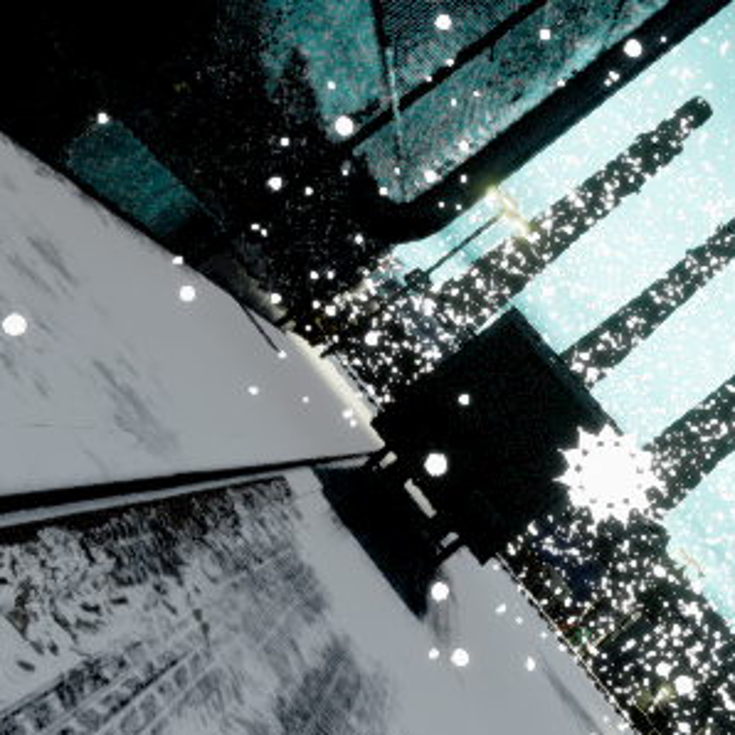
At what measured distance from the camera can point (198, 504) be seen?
6.36 metres

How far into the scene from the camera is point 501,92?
18867mm

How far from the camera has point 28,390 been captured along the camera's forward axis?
4.45 metres

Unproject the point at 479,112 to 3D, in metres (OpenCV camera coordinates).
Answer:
(2.85, -6.44, 19.05)

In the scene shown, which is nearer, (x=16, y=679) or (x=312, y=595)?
(x=16, y=679)

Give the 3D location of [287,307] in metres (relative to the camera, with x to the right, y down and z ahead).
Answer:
(-2.18, -1.83, 22.70)

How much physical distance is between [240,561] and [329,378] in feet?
69.1

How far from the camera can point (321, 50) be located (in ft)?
38.5

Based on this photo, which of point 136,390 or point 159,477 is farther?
point 136,390

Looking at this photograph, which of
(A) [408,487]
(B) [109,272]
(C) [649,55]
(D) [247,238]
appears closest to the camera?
(B) [109,272]

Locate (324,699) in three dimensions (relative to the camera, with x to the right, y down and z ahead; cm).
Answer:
(-28, 237, 606)

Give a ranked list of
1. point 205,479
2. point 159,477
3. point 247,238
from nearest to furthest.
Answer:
1. point 159,477
2. point 205,479
3. point 247,238

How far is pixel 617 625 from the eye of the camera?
55326 millimetres

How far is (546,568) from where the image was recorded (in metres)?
61.8

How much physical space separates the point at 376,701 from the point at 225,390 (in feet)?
12.7

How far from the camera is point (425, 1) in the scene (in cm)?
1244

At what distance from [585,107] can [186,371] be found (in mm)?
13360

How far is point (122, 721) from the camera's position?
367 centimetres

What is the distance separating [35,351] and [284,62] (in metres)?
7.79

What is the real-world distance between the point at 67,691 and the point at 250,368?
29.9ft

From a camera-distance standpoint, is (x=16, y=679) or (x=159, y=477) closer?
(x=16, y=679)

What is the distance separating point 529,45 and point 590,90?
183 cm

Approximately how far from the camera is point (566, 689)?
87.9 ft
